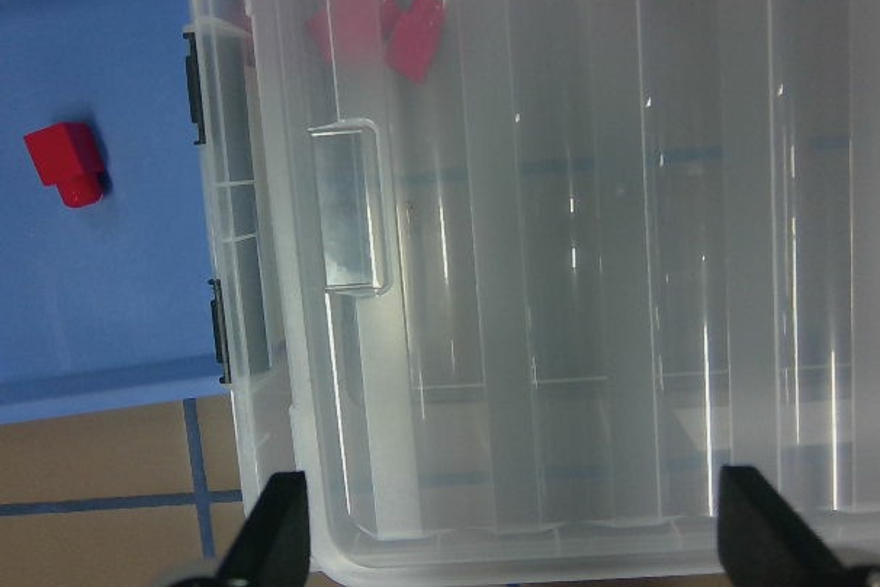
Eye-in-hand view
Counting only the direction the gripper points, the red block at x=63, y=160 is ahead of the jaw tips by 12 in.
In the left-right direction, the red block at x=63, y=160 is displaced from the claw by 11 in left.
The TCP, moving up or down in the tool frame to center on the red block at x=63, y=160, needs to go 3 in up.
